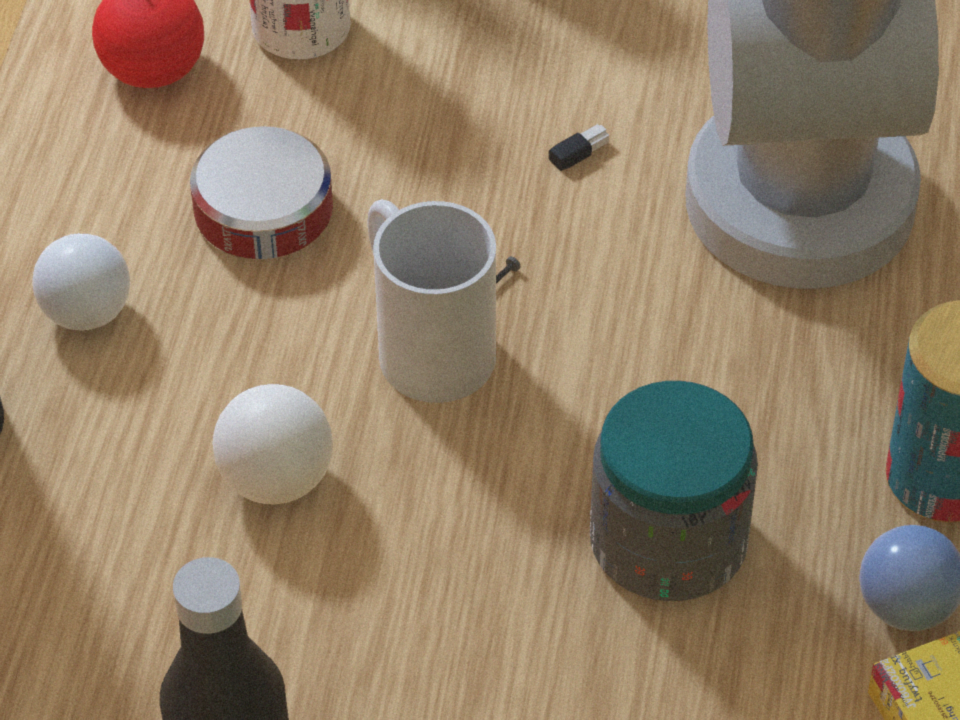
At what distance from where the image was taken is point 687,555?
147.2cm

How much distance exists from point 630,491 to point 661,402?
0.191 feet

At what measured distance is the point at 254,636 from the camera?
1500 mm

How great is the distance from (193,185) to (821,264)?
1.240ft

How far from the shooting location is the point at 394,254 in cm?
158.0

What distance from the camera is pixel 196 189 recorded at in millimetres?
1658

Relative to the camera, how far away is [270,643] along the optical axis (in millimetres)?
1497

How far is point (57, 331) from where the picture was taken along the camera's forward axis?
5.360ft

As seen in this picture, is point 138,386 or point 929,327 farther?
point 138,386

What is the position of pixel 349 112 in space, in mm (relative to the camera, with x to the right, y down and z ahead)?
(-82, -156, 1744)

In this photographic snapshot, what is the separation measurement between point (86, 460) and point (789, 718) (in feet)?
1.39

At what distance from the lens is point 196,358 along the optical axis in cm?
162.0

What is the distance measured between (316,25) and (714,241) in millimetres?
295

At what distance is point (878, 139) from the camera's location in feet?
5.37

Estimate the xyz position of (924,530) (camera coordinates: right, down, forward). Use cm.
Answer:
(23.7, 9.1, 147.7)

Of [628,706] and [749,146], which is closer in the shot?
[628,706]
